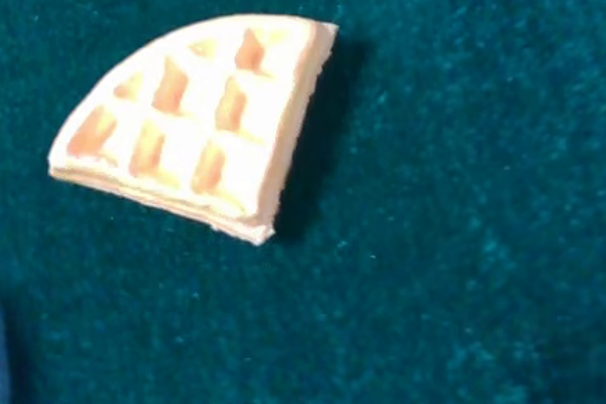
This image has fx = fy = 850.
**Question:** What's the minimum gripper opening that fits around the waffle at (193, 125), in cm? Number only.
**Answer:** 7.1

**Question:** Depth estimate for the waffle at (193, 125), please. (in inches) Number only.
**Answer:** 11.8

